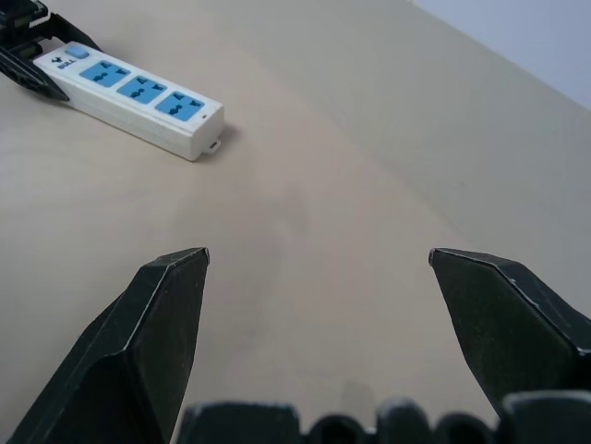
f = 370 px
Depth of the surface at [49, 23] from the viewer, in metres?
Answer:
0.360 metres
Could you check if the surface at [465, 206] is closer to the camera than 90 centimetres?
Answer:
yes
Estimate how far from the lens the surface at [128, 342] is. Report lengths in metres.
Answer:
0.059 metres
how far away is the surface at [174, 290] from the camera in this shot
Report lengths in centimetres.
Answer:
7.6 centimetres
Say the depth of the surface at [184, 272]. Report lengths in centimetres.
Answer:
8.4 centimetres
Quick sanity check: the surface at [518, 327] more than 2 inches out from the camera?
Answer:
yes
